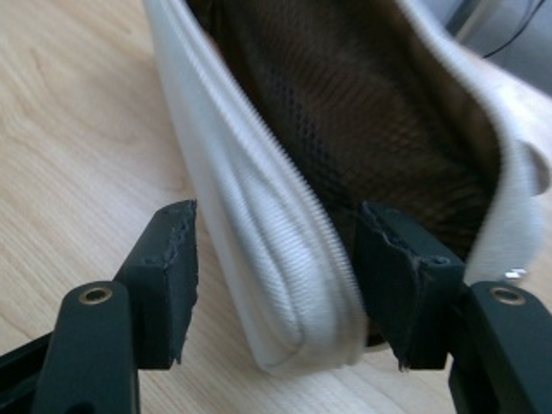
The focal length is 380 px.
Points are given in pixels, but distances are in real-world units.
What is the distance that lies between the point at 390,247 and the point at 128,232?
13.6 centimetres

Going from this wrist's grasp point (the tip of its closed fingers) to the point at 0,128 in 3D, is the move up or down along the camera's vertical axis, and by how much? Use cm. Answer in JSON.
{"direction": "up", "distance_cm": 4.9}

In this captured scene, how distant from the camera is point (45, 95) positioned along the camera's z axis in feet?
0.681

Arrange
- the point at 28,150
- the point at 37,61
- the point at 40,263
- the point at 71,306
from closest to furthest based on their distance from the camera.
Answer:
the point at 71,306, the point at 40,263, the point at 28,150, the point at 37,61

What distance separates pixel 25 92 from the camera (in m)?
0.206

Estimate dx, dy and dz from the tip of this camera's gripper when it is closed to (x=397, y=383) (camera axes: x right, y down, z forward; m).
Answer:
(0.054, 0.072, 0.057)

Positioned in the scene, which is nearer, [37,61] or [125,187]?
[125,187]

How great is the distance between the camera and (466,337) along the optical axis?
71 millimetres

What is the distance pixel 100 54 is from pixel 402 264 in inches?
9.21

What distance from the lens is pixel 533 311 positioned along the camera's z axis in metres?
0.067

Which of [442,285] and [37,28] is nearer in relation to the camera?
[442,285]

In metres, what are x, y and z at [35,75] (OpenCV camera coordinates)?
(-0.145, -0.080, 0.214)

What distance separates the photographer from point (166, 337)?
0.072 meters

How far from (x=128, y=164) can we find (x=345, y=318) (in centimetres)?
15.0

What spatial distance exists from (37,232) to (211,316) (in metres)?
0.092

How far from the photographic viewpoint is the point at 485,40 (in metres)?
1.438

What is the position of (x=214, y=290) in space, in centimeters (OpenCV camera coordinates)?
(-2.9, 3.9, 17.2)

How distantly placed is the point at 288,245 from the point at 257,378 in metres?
0.095

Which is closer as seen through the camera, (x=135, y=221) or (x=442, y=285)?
(x=442, y=285)

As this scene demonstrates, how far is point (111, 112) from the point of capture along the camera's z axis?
0.210 m

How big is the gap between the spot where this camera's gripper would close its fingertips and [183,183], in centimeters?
10.0

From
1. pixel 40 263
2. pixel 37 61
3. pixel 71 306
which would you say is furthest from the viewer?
pixel 37 61

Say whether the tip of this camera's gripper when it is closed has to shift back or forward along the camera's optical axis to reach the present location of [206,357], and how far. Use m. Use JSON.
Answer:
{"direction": "forward", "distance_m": 0.045}

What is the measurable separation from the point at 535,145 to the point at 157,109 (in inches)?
9.84

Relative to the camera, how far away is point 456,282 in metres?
0.072

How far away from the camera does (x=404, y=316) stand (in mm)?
77

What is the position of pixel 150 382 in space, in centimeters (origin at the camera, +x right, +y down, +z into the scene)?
(-5.1, 7.2, 14.9)
